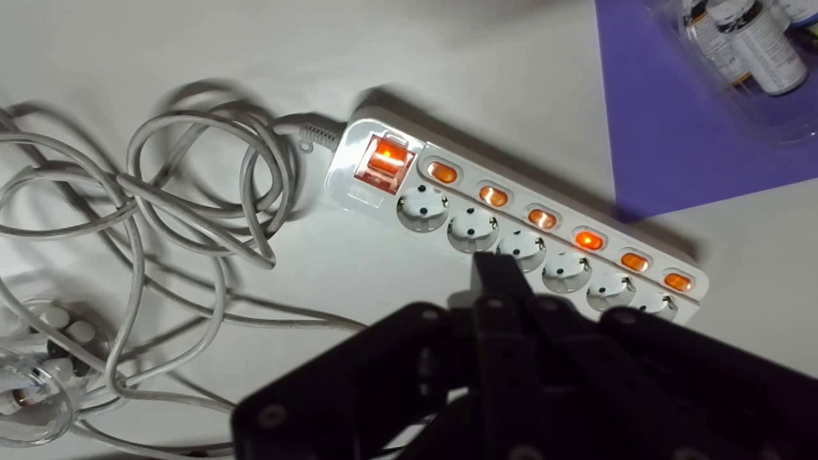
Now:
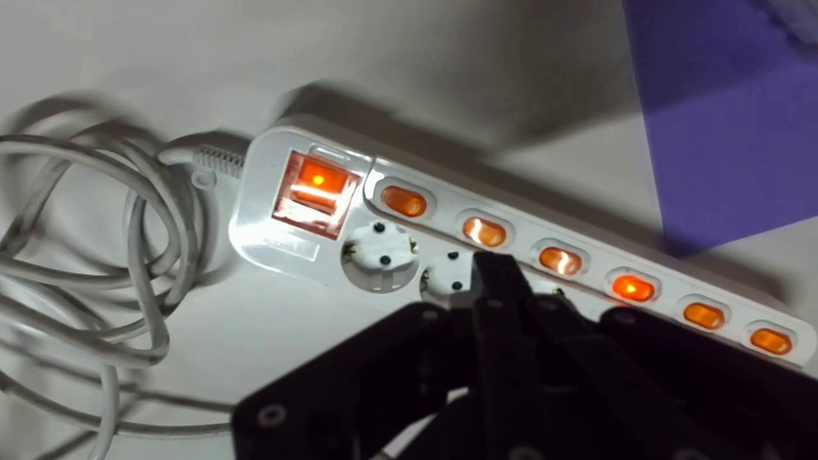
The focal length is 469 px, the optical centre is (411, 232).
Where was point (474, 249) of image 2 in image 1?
[485, 209]
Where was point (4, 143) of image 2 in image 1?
[178, 115]
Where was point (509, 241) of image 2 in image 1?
[509, 203]
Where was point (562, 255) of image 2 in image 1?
[543, 215]
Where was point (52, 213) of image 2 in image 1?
[188, 161]
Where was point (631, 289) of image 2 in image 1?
[588, 240]
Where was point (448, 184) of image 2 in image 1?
[472, 163]
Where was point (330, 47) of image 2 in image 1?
[398, 61]
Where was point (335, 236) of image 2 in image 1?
[394, 192]
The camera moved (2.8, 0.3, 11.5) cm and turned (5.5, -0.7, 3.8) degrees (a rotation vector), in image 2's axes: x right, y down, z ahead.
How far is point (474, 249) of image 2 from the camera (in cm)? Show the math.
Match in image 1: (485, 209)
Lens distortion: small
Without the rotation = (485, 209) rotated by (-5.5, 0.7, -3.8) degrees = (491, 249)
Shift in x = 491 − 474 = 17 px
Pixels from centre = 491 − 411 = 80 px
Depth = (focal length × move right − pixels from centre × move ahead) ÷ shift = (469 × 2.8 − 80 × 11.5) ÷ 17 = (1313.2 − 920) ÷ 17 = 393.2 ÷ 17 = 23.1 cm
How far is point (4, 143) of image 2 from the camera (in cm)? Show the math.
Match in image 1: (178, 115)
Lens distortion: small
Without the rotation = (178, 115) rotated by (-5.5, 0.7, -3.8) degrees = (183, 177)
Shift in x = 183 − 4 = 179 px
Pixels from centre = 183 − 411 = -228 px
Depth = (focal length × move right − pixels from centre × move ahead) ÷ shift = (469 × 2.8 − (-228) × 11.5) ÷ 179 = (1313.2 − (-2622)) ÷ 179 = 3935.2 ÷ 179 = 22.0 cm
